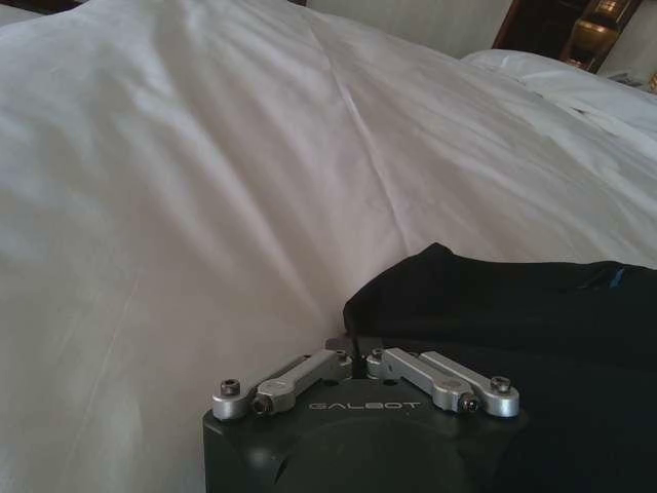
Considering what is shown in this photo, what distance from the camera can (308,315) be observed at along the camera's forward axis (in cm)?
19.9

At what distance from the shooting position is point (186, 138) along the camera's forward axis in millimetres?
297

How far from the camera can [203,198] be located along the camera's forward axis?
24.6cm

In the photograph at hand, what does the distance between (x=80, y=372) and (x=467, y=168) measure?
1.269 ft

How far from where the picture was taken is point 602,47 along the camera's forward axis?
1999 millimetres

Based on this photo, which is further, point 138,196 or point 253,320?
point 138,196

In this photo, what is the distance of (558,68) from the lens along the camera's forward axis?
1138 mm

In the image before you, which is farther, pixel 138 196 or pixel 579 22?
pixel 579 22

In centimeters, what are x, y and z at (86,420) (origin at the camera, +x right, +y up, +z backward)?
(-7.6, -5.3, -12.4)

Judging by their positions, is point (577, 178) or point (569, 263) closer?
point (569, 263)

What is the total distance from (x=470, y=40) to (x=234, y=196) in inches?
140.16

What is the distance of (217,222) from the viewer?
9.17 inches

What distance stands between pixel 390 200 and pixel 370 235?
2.03 inches

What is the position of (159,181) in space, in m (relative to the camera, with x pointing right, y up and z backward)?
(-0.104, 0.043, -0.245)

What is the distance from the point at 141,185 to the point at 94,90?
0.445 ft

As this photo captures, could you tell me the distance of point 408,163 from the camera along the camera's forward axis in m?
0.371

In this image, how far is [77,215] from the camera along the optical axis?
7.82 inches

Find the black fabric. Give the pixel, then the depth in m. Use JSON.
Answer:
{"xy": [493, 309], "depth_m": 0.245}
